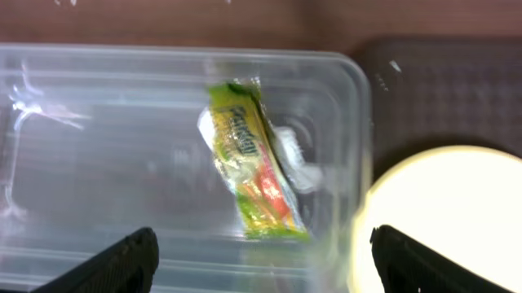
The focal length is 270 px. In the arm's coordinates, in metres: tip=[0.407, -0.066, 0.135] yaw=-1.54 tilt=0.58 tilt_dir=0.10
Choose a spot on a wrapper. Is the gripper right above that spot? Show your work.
Wrapper: pixel (248, 166)
Going straight down, the gripper lands at: (268, 207)
Error right in the image ≈ -0.015 m
Error up in the image ≈ 0.030 m
Image right, in the arm's axes = (cos(yaw), sin(yaw)) = (cos(-1.54), sin(-1.54)) = (0.031, -1.000)
Image up, in the arm's axes = (-sin(yaw), cos(yaw)) = (1.000, 0.031)
Move = error right * image right + error up * image up = -0.015 * (0.031, -1.000) + 0.030 * (1.000, 0.031) = (0.030, 0.016) m
Goal = tip + move = (0.407, -0.066) + (0.030, 0.016) = (0.437, -0.050) m
Length of the move = sqrt(0.030^2 + 0.016^2) = 0.034 m
Lined up (within 0.02 m)? 0.034 >= 0.02, so no
